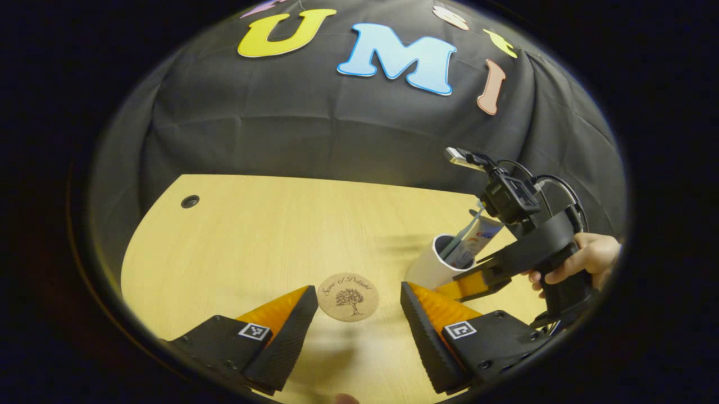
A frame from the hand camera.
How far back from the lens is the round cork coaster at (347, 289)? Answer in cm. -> It's about 28.5 cm away.
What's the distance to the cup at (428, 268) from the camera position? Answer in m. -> 0.279 m or so.
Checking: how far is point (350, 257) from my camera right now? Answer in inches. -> That's 14.0 in.
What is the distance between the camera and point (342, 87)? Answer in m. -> About 0.478 m from the camera.
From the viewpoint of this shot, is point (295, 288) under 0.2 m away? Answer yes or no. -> no
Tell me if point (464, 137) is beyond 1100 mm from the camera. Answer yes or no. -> no
